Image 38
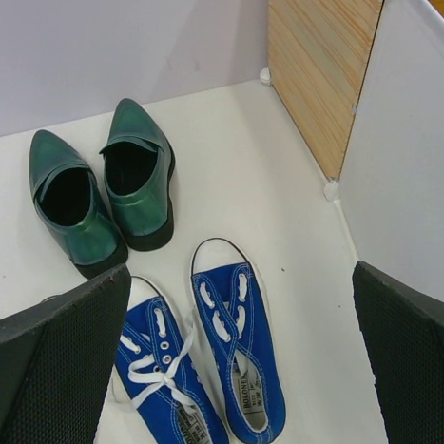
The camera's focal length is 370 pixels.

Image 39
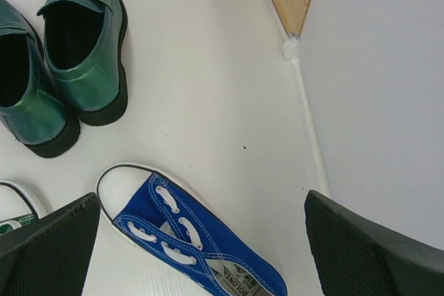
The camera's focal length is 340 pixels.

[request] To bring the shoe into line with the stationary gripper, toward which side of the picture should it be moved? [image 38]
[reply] right
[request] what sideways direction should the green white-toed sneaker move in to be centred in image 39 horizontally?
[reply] right
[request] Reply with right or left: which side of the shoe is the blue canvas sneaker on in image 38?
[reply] right
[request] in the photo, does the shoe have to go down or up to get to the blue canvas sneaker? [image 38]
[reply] down
